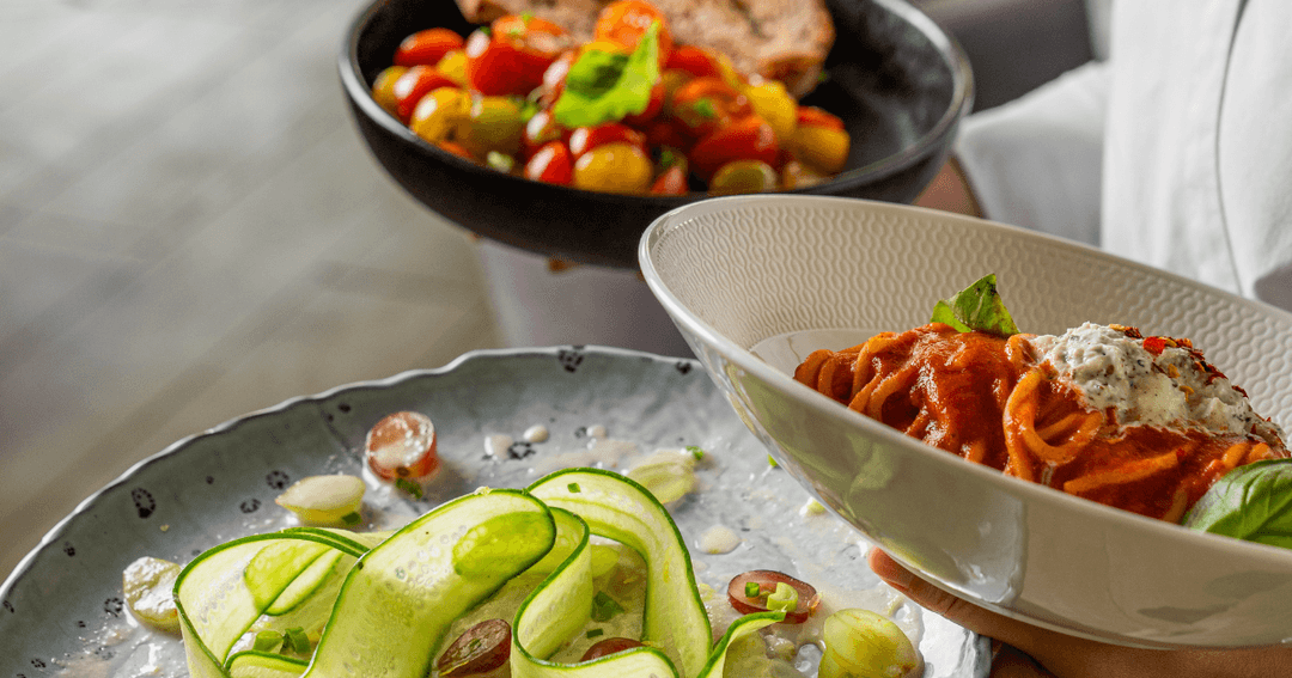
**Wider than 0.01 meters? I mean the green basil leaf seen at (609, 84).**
Yes

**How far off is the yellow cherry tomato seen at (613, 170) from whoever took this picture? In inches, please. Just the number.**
19.4

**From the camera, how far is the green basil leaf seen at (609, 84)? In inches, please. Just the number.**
20.0

